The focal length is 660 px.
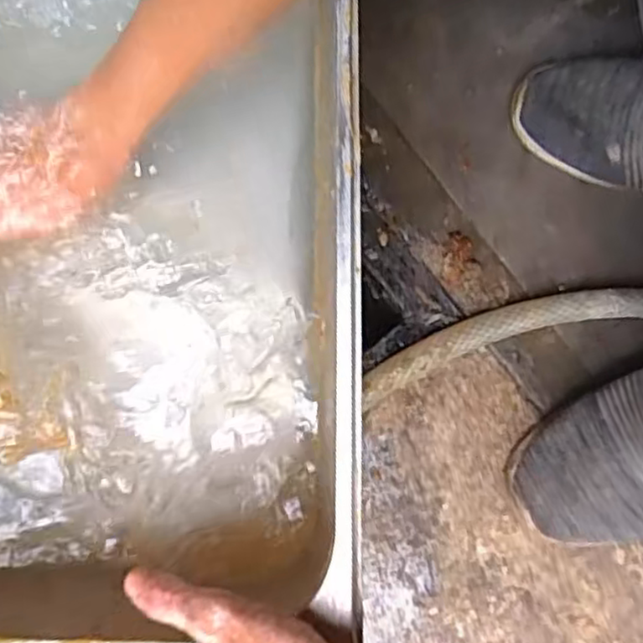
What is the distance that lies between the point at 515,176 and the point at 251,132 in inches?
8.66

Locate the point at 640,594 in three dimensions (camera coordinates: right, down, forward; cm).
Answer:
(22.6, 18.9, 52.2)

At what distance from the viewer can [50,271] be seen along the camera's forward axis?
0.434 metres

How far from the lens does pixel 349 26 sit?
36.9cm

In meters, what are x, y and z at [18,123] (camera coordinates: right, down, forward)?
(-0.197, -0.129, 0.404)

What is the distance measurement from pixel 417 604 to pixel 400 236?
271 millimetres

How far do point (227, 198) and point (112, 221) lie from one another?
80mm

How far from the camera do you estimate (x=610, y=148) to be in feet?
1.634

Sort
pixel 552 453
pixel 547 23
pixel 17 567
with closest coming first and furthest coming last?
pixel 17 567 < pixel 552 453 < pixel 547 23

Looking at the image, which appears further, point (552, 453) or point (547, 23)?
point (547, 23)

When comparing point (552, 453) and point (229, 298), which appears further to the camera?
point (552, 453)

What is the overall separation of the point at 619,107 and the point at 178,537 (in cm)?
43.9

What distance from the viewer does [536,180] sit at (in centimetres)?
52.9

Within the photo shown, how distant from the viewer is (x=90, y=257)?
0.435 meters

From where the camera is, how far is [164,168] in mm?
436

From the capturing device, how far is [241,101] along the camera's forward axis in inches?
17.48

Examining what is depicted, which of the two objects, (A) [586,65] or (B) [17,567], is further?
(A) [586,65]

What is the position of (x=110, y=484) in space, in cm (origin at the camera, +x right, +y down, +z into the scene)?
(-13.8, 10.2, 43.8)

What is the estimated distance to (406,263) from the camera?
0.526m

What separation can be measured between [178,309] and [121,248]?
0.058 metres

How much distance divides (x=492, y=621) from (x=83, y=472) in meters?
0.313

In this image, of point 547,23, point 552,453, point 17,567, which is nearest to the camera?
point 17,567

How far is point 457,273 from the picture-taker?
522 mm
